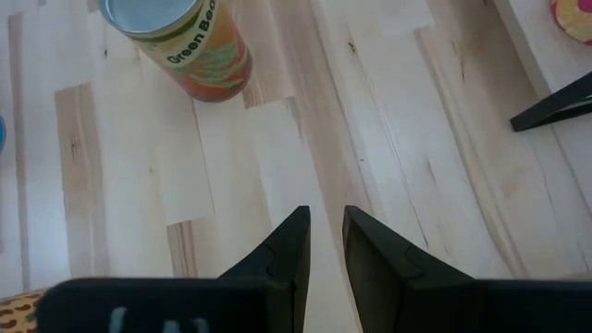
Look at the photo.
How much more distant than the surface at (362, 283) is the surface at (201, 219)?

16.2 centimetres farther.

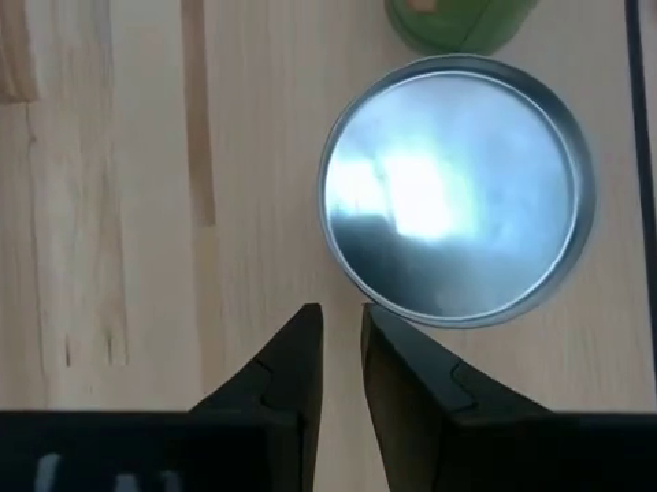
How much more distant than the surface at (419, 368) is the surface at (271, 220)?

13.7 centimetres farther.

